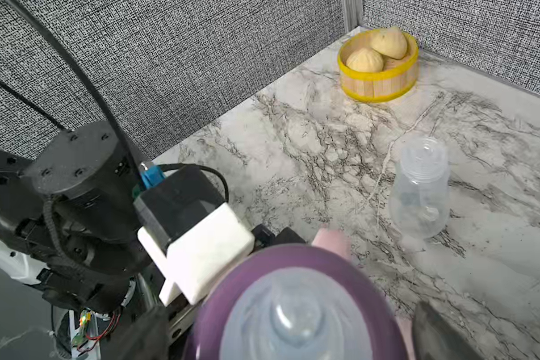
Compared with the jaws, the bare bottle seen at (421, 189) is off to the right.
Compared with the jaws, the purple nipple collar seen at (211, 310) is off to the left.
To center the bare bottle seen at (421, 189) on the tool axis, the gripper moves 15.1 cm to the right and 10.5 cm down.
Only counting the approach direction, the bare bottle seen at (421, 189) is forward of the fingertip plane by 23.5 cm.
